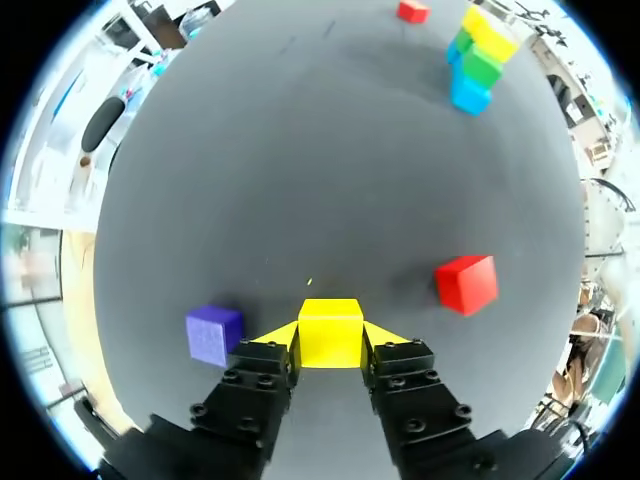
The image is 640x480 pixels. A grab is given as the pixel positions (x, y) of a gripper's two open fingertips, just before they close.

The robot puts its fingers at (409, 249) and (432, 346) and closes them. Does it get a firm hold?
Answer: No

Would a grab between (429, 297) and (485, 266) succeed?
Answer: Yes

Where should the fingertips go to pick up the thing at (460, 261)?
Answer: [[452, 239], [466, 319]]

